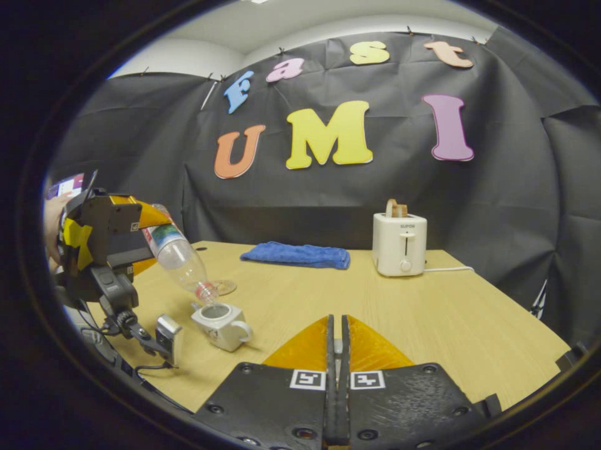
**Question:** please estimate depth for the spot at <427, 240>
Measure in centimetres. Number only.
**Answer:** 61.7

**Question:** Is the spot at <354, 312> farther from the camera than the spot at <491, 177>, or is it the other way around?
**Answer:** spot at <491, 177>

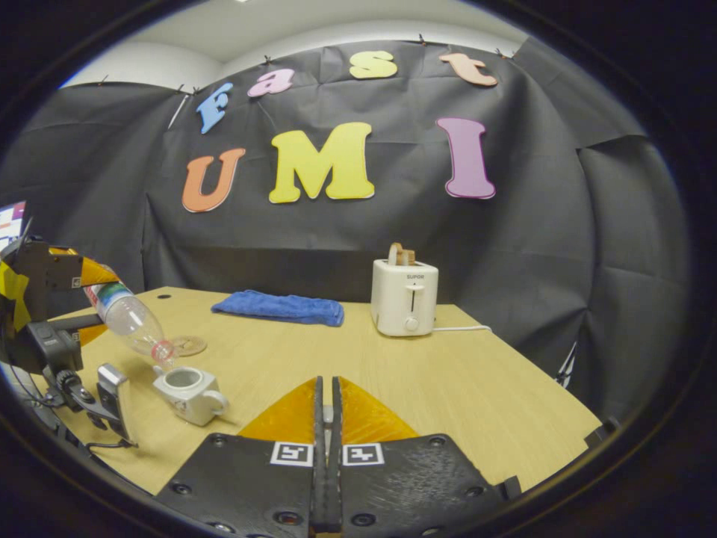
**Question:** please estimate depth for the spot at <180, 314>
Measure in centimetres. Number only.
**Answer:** 51.2

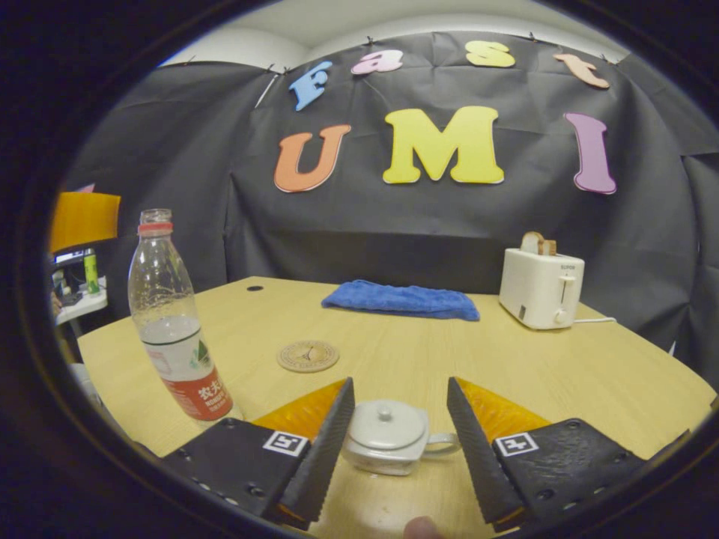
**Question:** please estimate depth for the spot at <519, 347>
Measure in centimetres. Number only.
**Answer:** 31.2

